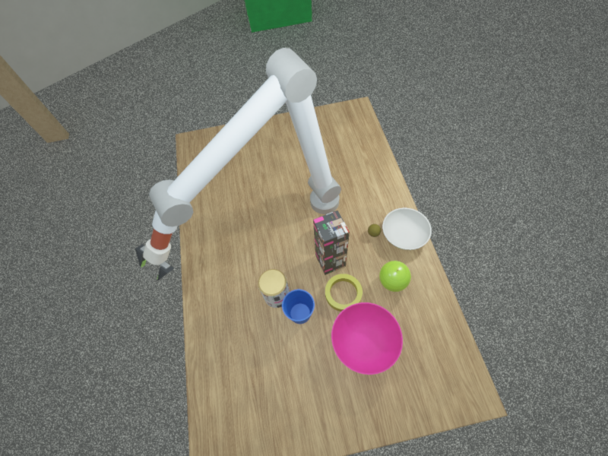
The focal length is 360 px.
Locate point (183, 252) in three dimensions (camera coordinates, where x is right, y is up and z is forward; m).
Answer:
(-0.370, -0.076, 1.105)

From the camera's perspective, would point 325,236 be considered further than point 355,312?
No

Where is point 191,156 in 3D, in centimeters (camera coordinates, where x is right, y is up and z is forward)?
(-40.7, 25.9, 129.5)

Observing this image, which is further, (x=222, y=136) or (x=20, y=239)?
(x=20, y=239)

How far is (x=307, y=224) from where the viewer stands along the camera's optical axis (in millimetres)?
1128

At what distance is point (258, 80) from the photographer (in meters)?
2.719

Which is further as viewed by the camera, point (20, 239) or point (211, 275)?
point (20, 239)

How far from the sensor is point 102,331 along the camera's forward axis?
6.047 feet

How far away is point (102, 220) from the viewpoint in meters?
2.179

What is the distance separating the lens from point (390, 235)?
108.2 cm

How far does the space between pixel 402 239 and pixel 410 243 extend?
2.6 cm

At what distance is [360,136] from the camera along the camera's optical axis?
4.246 ft

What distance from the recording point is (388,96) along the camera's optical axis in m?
2.558

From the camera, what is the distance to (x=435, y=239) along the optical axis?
6.525 ft

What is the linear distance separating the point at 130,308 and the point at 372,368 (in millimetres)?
1483

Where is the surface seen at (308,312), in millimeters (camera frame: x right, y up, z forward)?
(14, -233, 987)

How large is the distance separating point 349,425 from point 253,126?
71.5 cm

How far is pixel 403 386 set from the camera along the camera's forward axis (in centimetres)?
88.7

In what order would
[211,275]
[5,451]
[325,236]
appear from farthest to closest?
1. [5,451]
2. [211,275]
3. [325,236]

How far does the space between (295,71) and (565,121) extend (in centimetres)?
245.3

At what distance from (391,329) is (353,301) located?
0.391 ft

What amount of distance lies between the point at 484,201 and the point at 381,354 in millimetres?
1525

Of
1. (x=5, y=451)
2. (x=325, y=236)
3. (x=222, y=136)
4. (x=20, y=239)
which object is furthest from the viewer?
(x=20, y=239)
